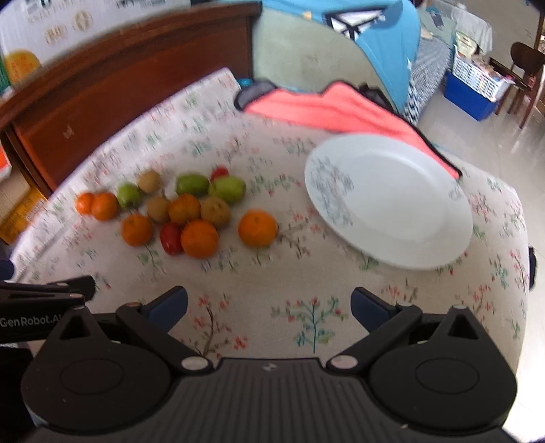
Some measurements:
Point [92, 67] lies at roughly 215 mm from the camera.
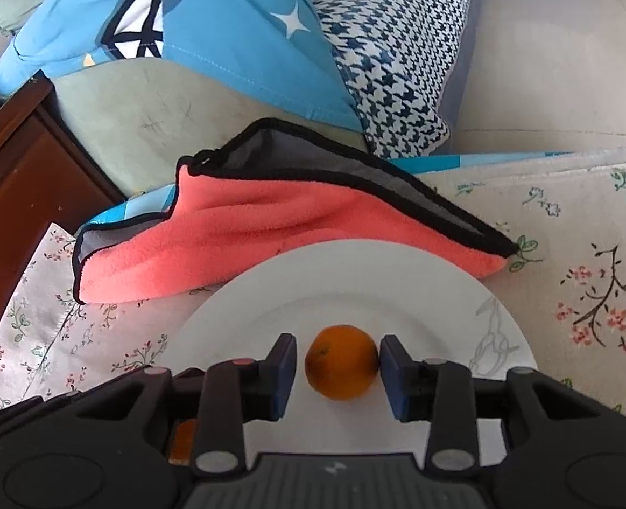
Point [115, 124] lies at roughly 358 mm from the camera.
